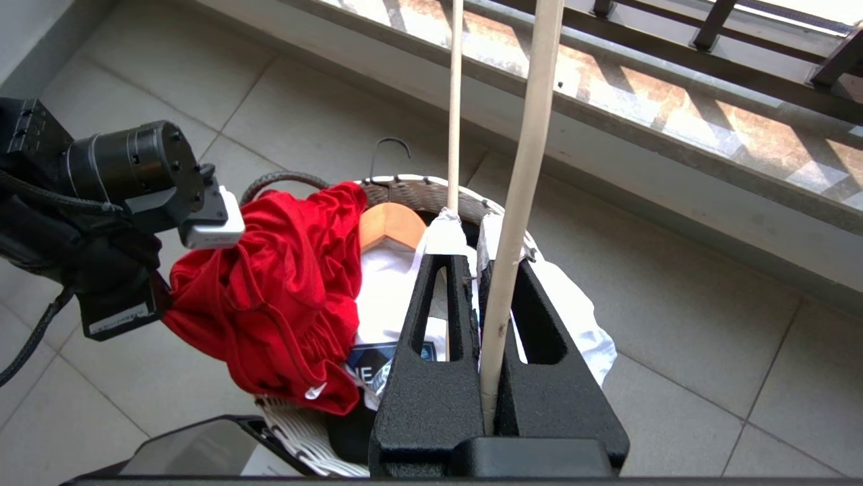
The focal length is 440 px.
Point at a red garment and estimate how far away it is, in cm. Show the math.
Pixel: (265, 292)
Opposite edges: (259, 393), (267, 192)
Apparent size = √((267 - 259)² + (393 - 192)²) = 201 px
Real size ≈ 19.9 cm
Distance = focal length · real size / apparent size = 440 · 19.9 / 201 = 43.6 cm
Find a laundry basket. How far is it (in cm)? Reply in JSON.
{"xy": [418, 191], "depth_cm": 53.1}
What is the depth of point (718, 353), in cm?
69.6
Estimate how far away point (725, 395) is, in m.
0.677
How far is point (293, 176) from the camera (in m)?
0.502
